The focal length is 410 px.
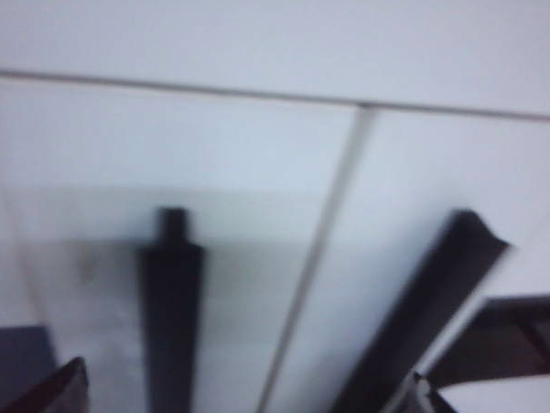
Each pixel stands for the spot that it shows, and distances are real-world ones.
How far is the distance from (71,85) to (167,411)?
97 mm

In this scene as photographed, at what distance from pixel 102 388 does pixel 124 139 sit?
0.091 metres

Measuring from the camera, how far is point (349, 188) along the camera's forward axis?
9.5 cm

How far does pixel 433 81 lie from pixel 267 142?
34 millimetres

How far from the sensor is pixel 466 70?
0.260 ft

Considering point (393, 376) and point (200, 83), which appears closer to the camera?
point (200, 83)

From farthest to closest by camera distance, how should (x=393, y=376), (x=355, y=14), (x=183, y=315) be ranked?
1. (x=393, y=376)
2. (x=183, y=315)
3. (x=355, y=14)

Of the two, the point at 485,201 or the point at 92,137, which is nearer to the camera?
the point at 92,137

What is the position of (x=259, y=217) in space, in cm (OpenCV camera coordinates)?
(-0.4, 0.3, 9.5)

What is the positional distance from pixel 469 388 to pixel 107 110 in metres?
0.168

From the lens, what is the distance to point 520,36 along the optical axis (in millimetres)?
76

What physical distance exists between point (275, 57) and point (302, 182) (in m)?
0.029

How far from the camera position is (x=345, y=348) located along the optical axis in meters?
0.145

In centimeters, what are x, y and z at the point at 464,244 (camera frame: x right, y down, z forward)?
(4.6, 0.9, 10.0)

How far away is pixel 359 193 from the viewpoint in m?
0.096

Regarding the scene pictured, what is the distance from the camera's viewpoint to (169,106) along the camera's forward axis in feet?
0.241

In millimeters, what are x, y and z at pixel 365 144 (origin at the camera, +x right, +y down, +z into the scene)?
(19, -13, 87)

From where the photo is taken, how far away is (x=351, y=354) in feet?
0.487

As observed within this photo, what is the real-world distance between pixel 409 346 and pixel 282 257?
5.1 centimetres

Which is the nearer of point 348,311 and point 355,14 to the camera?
point 355,14

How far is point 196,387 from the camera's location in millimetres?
143

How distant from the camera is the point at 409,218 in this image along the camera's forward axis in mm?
105

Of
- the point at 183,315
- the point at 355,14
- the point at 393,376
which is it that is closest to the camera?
the point at 355,14
